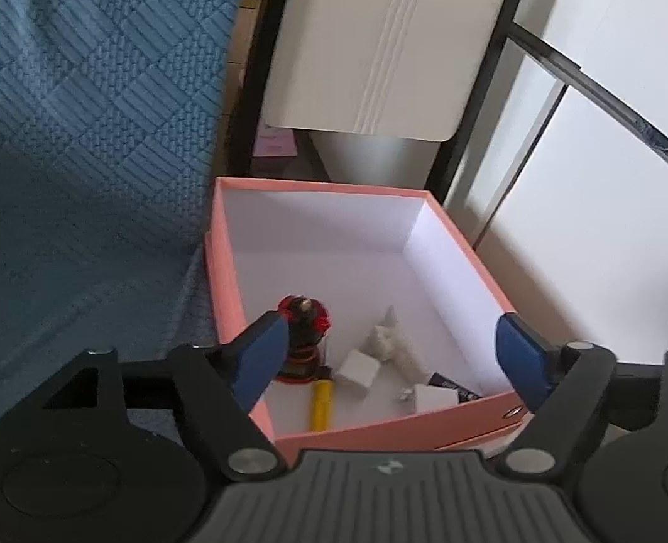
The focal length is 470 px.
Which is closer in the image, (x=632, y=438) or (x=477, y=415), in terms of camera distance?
(x=632, y=438)

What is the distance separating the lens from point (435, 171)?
0.722m

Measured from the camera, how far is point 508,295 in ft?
2.446

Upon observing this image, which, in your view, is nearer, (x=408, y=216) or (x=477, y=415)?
(x=477, y=415)

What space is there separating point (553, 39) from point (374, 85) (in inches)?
11.49

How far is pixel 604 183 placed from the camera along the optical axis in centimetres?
55.6

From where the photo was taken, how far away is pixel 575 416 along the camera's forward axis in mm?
70

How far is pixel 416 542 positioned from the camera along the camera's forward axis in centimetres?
4.9

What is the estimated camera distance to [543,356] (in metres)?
0.103

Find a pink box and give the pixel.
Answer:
[369,430]

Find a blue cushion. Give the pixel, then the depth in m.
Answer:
(73, 119), 0.471 m

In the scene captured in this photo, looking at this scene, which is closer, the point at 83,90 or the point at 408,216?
the point at 83,90

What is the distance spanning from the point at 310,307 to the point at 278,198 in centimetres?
18.1

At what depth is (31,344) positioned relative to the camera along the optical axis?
1.471 ft

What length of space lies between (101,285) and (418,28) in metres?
0.511

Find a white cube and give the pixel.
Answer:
(359, 371)

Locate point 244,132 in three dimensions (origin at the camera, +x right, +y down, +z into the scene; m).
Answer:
(-0.113, -0.168, 0.565)

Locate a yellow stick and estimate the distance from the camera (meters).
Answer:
(322, 402), 0.501 meters

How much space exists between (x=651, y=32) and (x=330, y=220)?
51.0cm

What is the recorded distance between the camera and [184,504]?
2.17 inches

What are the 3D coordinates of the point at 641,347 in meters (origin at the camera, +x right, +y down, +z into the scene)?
(0.401, 0.113, 0.532)

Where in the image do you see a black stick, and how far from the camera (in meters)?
(454, 383), 0.565 meters
